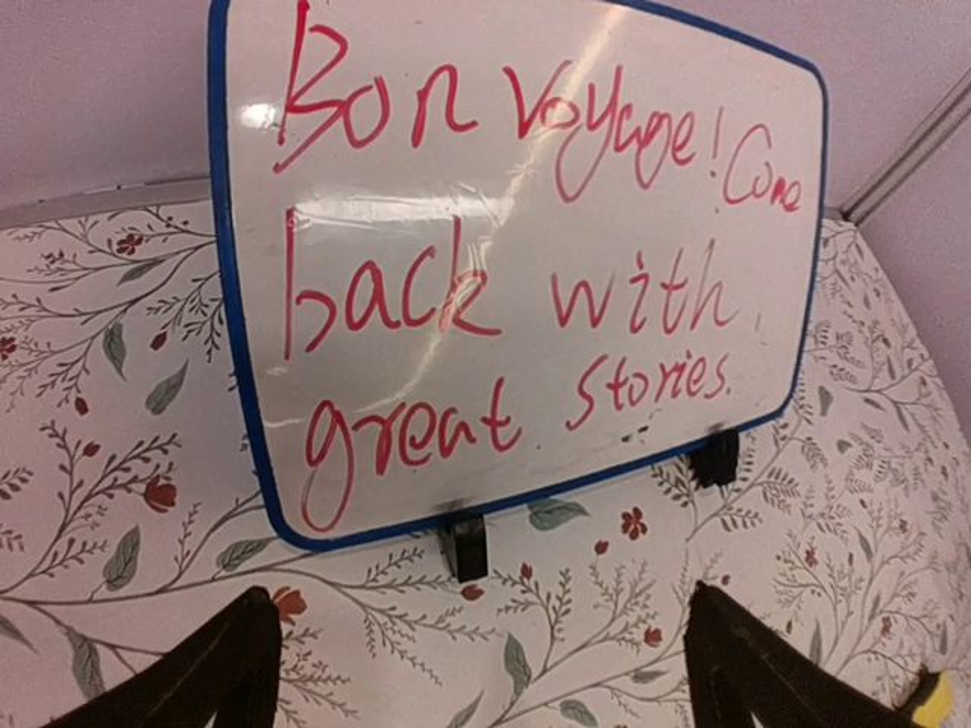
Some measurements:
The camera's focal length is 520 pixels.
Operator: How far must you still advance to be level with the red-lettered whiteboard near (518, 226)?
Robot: 11.7cm.
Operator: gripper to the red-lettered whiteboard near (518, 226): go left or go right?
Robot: Right.
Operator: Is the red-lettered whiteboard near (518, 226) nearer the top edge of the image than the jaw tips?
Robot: Yes.
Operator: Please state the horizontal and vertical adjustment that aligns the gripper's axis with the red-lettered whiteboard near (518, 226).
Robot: 1.2cm to the right, then 5.3cm up.
